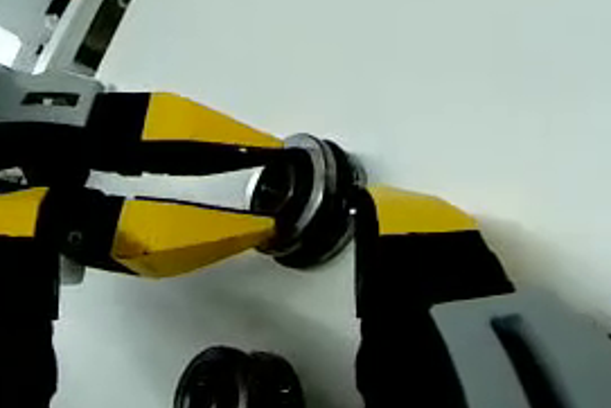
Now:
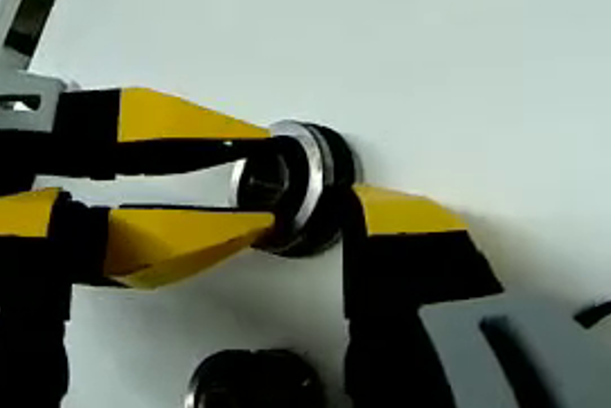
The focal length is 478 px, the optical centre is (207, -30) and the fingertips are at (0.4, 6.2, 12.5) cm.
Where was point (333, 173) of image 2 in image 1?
[335, 184]
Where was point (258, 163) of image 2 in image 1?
[271, 171]
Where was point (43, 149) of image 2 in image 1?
[76, 143]
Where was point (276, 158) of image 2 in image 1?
[287, 168]
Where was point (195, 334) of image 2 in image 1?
[199, 331]
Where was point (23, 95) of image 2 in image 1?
[64, 93]
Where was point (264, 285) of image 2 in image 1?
[261, 289]
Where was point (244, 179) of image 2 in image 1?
[258, 185]
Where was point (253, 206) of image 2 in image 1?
[261, 210]
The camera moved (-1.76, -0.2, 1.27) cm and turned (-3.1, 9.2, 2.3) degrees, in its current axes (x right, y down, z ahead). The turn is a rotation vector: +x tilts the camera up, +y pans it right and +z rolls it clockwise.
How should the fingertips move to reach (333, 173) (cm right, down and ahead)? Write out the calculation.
Match in image 1: (335, 184)
Lens distortion: noticeable, but triangulation still works here
With the camera's turn undone = (335, 184) rotated by (3.1, -9.2, -2.3) degrees = (261, 144)
Disparity in x = 261 − 333 = -72 px
Pixels from centre = 261 − 207 = 54 px
Depth = (focal length × move right − pixels from centre × move ahead) ÷ disparity = (478 × (-1.76) − 54 × 1.27) ÷ (-72) = (-841.28 − 68.58) ÷ (-72) = -909.86 ÷ (-72) = 12.6 cm
Right of the camera ≈ 3.7 cm
Down from the camera ≈ 5.9 cm
From the fingertips = (right, down, depth) − fingertips = (3.7, 5.9, 12.6) − (0.4, 6.2, 12.5) = (3.3, -0.3, 0.1) cm
Is that point where the fingertips would close? maybe
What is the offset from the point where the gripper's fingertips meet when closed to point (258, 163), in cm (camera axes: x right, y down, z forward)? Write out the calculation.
Match in image 1: (271, 171)
Lens distortion: noticeable, but triangulation still works here
With the camera's turn undone = (271, 171) rotated by (3.1, -9.2, -2.3) degrees = (201, 138)
Disparity in x = 201 − 258 = -57 px
Pixels from centre = 201 − 207 = -6 px
Depth = (focal length × move right − pixels from centre × move ahead) ÷ disparity = (478 × (-1.76) − (-6) × 1.27) ÷ (-57) = (-841.28 − (-7.62)) ÷ (-57) = -833.66 ÷ (-57) = 14.6 cm
Right of the camera ≈ 1.7 cm
Down from the camera ≈ 6.3 cm
From the fingertips = (right, down, depth) − fingertips = (1.7, 6.3, 14.6) − (0.4, 6.2, 12.5) = (1.3, 0.1, 2.1) cm
Is that point where the fingertips would close? no
